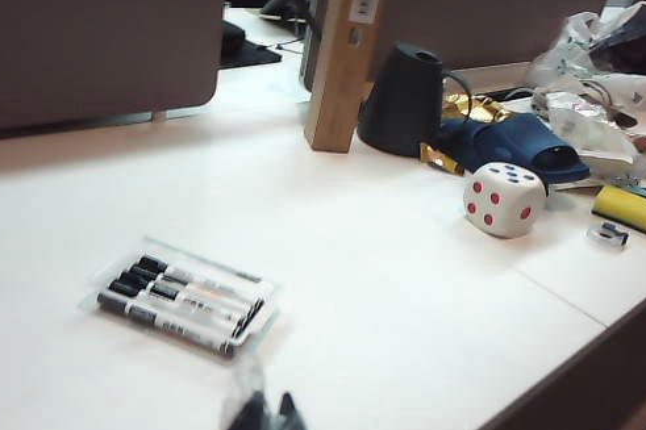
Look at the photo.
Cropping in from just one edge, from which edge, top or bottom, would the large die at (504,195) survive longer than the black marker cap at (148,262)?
bottom
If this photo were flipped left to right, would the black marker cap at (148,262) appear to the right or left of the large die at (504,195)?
right
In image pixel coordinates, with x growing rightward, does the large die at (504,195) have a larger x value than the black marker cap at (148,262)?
yes
